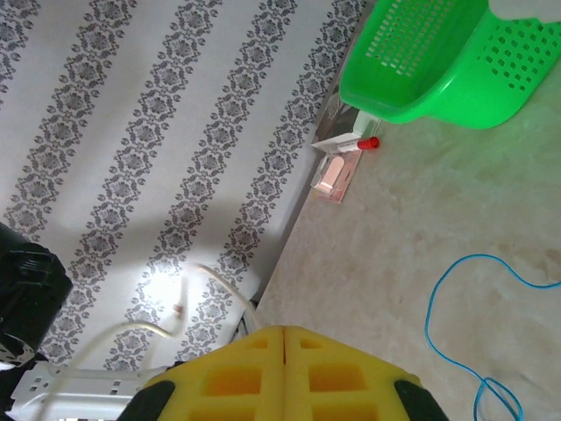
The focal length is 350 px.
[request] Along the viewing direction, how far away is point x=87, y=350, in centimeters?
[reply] 70.0 centimeters
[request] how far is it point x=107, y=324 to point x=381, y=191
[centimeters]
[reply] 61.4 centimeters
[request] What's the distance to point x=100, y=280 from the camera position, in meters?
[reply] 0.694 meters
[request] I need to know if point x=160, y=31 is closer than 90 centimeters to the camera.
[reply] yes
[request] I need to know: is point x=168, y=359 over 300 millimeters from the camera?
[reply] yes
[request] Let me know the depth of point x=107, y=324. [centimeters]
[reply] 71.1 centimeters
